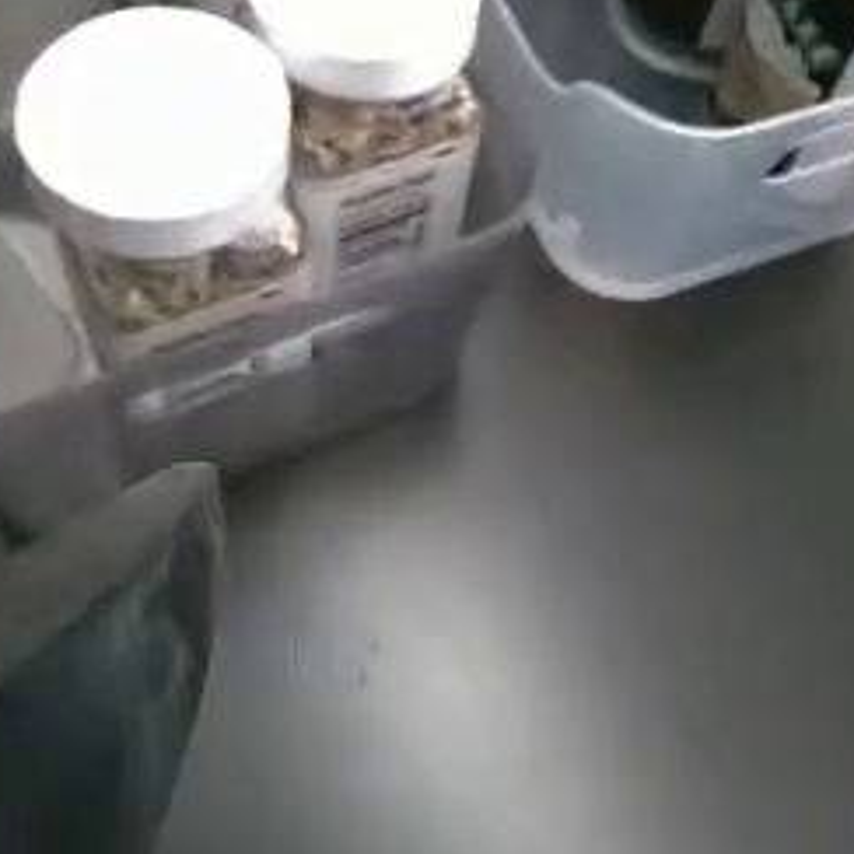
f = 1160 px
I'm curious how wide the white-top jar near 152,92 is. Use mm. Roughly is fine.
about 43 mm
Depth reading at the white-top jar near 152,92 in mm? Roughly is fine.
about 198 mm
